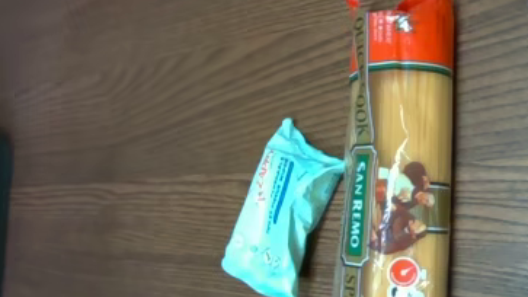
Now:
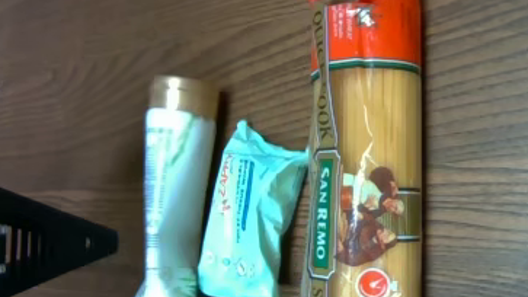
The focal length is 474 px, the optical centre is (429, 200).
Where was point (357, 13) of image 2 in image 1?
[396, 20]
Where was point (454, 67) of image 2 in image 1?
[484, 72]
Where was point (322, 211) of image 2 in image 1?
[357, 203]
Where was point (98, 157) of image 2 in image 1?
[141, 153]
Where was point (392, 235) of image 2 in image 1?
[422, 226]
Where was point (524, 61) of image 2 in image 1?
out of view
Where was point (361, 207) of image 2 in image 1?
[394, 199]
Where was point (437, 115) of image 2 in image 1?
[466, 117]
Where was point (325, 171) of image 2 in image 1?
[361, 165]
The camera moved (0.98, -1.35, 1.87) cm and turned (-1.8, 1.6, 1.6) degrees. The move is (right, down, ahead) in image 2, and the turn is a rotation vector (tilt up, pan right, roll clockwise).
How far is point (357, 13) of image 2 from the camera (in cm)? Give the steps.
In image 1: (396, 20)
Lens distortion: small
Corrected for the turn = (396, 20) rotated by (1.8, -1.6, -1.6) degrees = (377, 3)
Parallax in x = 377 - 357 = 20 px
Pixels from centre = 377 - 429 = -52 px
Depth = (focal length * move right - pixels from centre * move ahead) / parallax = (474 * 0.98 - (-52) * 1.87) / 20 = (464.52 - (-97.24)) / 20 = 561.76 / 20 = 28.1 cm
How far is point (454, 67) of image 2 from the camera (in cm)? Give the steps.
In image 1: (484, 72)
Lens distortion: small
Corrected for the turn = (484, 72) rotated by (1.8, -1.6, -1.6) degrees = (467, 55)
Parallax in x = 467 - 454 = 13 px
Pixels from centre = 467 - 429 = 38 px
Depth = (focal length * move right - pixels from centre * move ahead) / parallax = (474 * 0.98 - 38 * 1.87) / 13 = (464.52 - 71.06) / 13 = 393.46 / 13 = 30.3 cm
